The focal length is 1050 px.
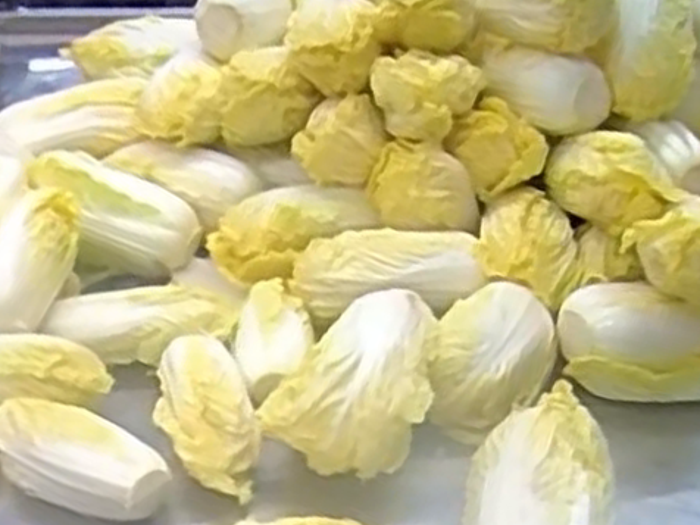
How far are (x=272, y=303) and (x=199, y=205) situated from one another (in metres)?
0.150

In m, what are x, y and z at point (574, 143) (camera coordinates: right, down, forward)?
(0.167, -0.089, 0.770)

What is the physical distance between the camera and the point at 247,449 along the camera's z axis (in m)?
0.621

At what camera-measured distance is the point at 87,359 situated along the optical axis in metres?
0.660

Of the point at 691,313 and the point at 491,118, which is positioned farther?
the point at 491,118

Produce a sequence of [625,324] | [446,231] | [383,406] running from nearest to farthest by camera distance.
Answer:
[383,406] < [625,324] < [446,231]

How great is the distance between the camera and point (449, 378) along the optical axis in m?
0.658

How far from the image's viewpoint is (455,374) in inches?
25.89

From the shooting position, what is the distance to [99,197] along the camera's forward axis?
780mm

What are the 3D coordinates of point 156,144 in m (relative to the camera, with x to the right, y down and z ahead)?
(-0.150, -0.092, 0.841)

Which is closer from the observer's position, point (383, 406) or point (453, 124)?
point (383, 406)

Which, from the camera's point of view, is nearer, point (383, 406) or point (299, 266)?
point (383, 406)

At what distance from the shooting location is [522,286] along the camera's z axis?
2.396ft

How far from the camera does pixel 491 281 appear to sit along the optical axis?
72.8 centimetres

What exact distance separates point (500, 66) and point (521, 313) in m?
0.214

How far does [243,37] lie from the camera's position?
86.4 centimetres

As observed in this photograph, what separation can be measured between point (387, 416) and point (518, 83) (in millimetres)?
314

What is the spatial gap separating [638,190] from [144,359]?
348mm

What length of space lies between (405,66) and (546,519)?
0.350 meters

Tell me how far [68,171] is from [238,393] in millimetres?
237

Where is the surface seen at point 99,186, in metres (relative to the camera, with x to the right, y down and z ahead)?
(-0.181, -0.056, 0.785)

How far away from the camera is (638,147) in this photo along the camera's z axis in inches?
27.72

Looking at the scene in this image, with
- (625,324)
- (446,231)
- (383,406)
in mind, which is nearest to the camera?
(383,406)
